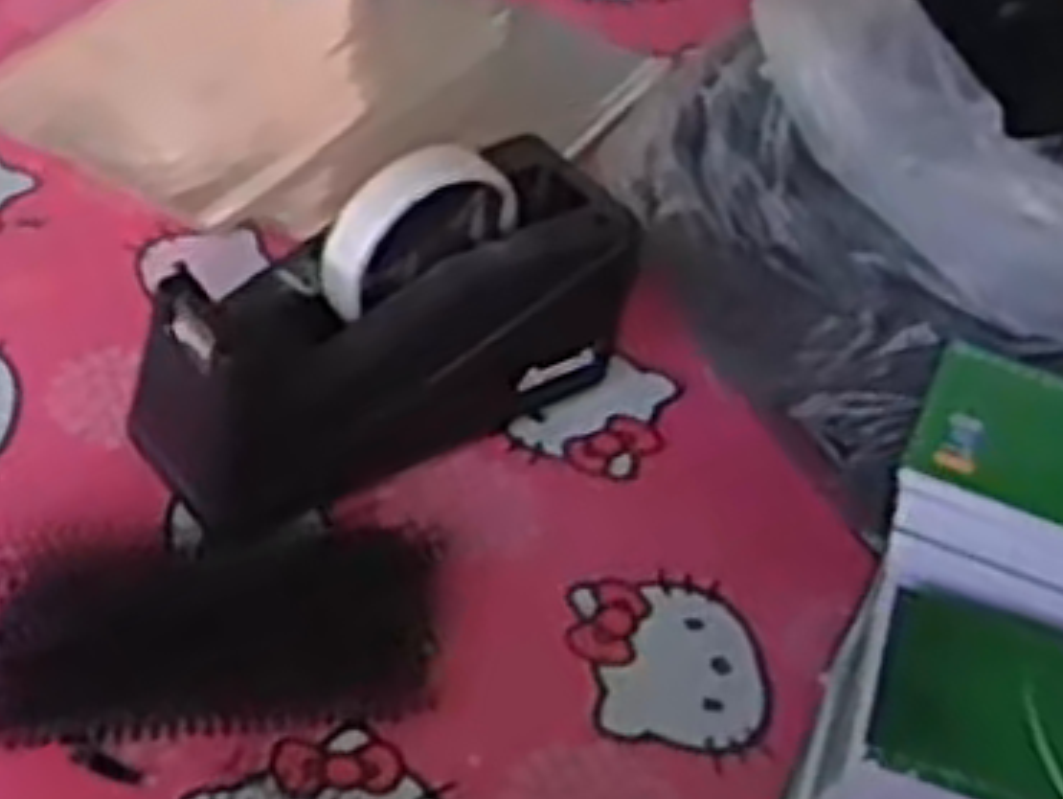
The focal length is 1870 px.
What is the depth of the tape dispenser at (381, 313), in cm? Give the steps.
Endpoints: (133, 448), (626, 207)
True size ≈ 21.9 cm
Apparent size = sqrt((626 - 133)^2 + (448 - 207)^2) = 549 px
Distance = focal length * true size / apparent size = 1870 * 21.9 / 549 = 74.6 cm
